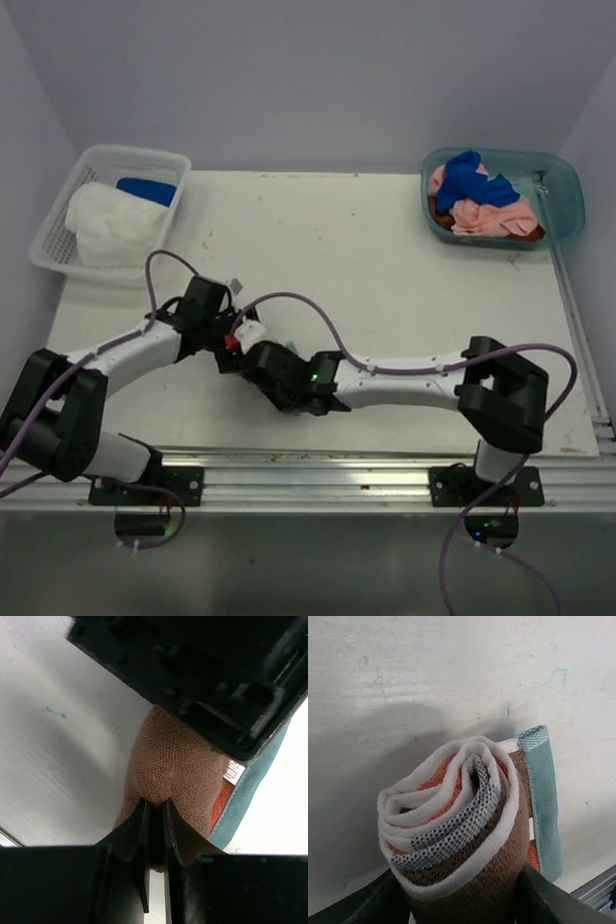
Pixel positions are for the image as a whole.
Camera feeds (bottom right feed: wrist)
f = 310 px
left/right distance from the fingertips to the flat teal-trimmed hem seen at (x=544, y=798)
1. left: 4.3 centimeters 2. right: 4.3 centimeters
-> 2. right: 4.3 centimeters
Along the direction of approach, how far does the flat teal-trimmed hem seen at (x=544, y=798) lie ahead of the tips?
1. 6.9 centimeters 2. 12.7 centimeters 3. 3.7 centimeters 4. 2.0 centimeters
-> 3. 3.7 centimeters
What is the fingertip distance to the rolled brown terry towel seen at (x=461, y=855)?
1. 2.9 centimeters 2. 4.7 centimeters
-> 2. 4.7 centimeters
